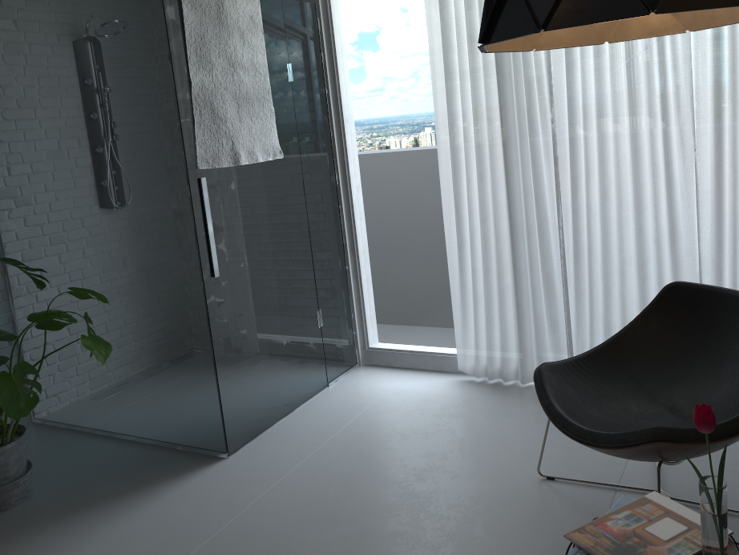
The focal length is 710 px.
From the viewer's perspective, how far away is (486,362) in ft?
12.5

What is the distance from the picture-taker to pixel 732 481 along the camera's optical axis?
2.65m

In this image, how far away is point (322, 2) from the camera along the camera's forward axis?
12.5 feet

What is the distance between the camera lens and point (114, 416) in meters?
3.63

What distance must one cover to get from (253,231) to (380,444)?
1.15m

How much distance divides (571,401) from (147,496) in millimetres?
1768

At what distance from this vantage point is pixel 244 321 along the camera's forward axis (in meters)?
3.35

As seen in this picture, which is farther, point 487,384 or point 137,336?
point 487,384

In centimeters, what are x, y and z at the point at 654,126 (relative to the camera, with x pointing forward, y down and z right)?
(309, -67, 127)

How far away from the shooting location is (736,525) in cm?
240

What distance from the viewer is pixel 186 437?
3.40 meters

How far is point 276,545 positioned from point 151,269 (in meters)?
1.35

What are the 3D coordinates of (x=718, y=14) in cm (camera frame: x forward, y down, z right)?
(149, -57, 76)

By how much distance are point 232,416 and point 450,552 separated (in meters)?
1.28

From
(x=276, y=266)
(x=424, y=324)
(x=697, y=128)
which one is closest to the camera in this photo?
(x=697, y=128)

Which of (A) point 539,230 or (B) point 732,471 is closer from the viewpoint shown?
(B) point 732,471

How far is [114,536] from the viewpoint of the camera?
276cm

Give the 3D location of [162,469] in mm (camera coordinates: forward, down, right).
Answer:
(3254, 854, -927)

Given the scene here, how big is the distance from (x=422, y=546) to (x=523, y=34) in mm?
1831

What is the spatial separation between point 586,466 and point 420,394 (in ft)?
3.54

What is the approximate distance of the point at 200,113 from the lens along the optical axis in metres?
3.04

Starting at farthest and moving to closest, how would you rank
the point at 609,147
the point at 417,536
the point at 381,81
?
the point at 381,81 > the point at 609,147 > the point at 417,536
